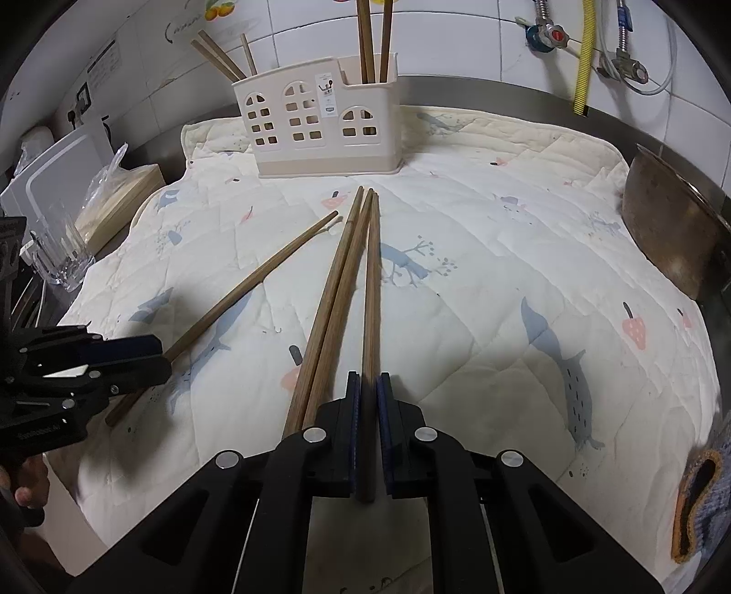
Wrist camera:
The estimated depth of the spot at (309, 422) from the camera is 0.12m.
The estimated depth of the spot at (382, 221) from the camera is 0.22m.
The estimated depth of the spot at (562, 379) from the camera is 0.11m.
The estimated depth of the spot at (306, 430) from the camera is 0.08m.
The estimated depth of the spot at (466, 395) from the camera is 0.12m.
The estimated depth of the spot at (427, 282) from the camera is 0.17m.
